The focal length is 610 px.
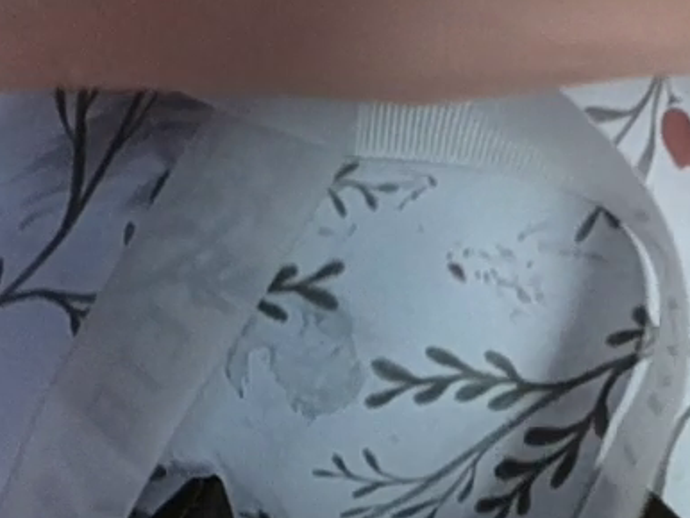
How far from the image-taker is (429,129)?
0.310 feet

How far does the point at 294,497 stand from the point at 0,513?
6.7cm

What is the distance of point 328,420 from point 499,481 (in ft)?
0.100

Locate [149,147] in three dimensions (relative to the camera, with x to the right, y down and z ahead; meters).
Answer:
(-0.034, -0.019, 0.101)

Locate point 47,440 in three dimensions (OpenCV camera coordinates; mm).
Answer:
(-59, 36, 107)

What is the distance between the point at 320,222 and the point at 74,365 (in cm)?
5.4

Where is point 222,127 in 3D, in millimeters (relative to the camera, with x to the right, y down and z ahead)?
(-21, -22, 99)

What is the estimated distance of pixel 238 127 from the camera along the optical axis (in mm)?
98

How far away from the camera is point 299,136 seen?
97 mm

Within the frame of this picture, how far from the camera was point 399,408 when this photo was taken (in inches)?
3.85

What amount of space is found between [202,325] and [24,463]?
5.2 centimetres

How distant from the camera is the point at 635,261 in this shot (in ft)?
0.299

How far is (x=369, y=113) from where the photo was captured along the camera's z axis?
0.313 ft

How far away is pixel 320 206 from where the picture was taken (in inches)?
3.83

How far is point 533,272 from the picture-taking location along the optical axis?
0.094 metres

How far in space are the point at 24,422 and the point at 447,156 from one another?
0.095m

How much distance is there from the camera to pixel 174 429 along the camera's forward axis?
0.103 meters

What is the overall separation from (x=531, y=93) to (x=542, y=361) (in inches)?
1.71
